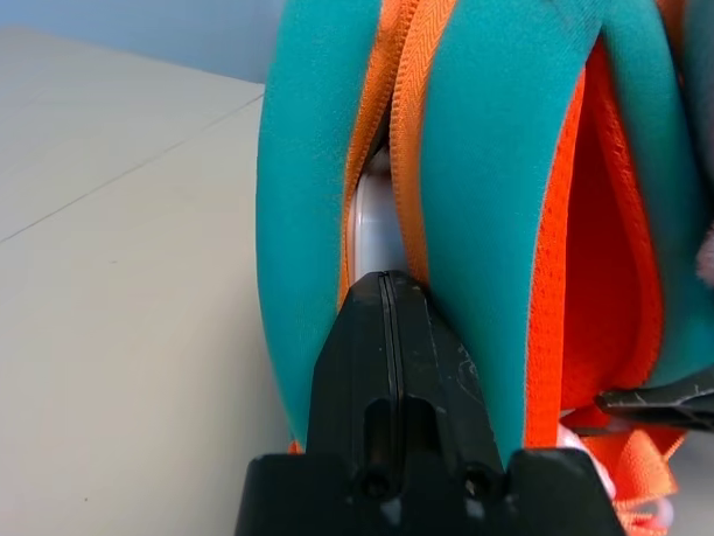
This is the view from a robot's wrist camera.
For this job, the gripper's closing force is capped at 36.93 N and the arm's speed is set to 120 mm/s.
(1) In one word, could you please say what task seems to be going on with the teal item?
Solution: Unpacking
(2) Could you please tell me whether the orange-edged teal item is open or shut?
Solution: It is open
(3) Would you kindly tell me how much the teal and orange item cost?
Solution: I can't tell its price from the photo.
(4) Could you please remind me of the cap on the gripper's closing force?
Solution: The gripper's closing force is capped at 36.93 N.
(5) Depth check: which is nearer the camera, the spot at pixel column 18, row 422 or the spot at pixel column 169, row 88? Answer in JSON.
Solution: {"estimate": "spot at pixel column 18, row 422"}
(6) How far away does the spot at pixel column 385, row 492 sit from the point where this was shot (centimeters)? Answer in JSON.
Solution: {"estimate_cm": 6.0}
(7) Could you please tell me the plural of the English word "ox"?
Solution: Oxen
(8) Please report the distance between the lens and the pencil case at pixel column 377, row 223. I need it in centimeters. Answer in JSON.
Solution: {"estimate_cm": 10.3}
